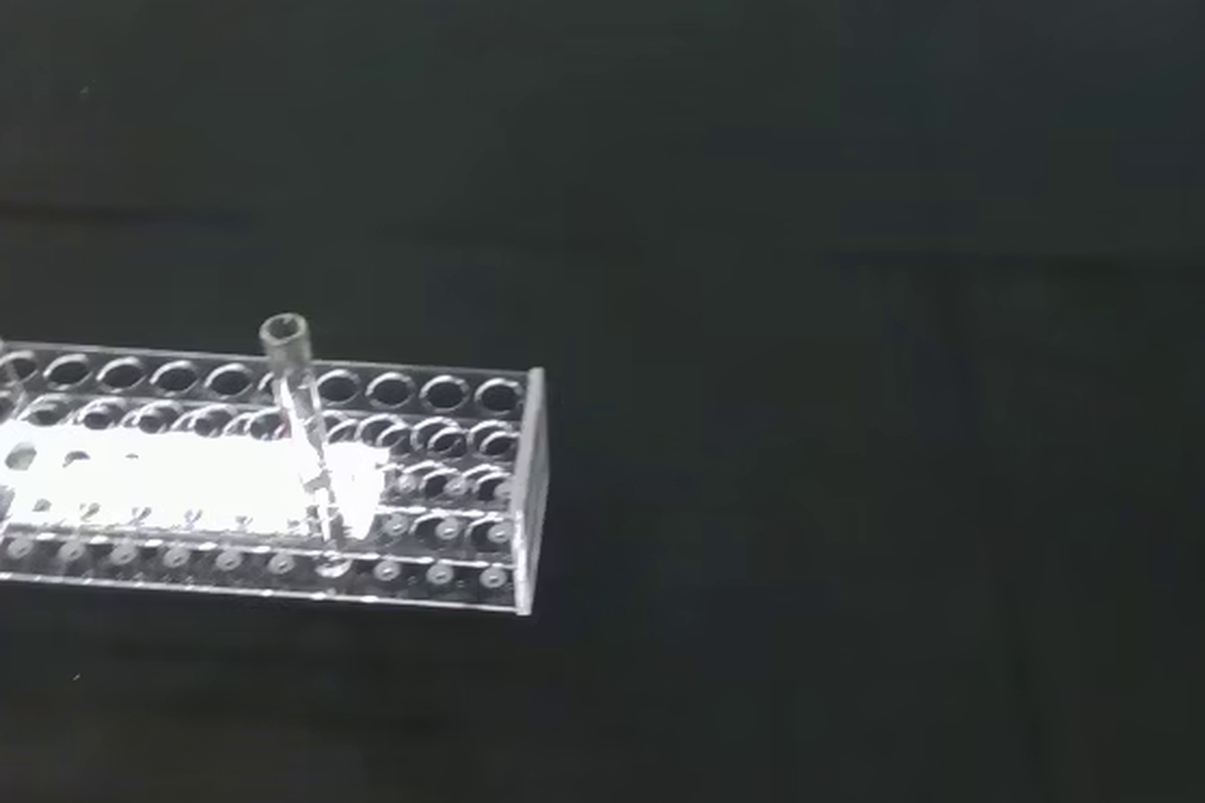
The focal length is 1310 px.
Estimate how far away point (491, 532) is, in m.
0.544
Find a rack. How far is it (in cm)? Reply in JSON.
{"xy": [113, 499], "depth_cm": 57.4}
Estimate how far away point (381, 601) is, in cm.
58.0
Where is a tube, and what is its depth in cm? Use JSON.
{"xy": [290, 400], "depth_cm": 50.3}
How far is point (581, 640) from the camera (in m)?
0.567
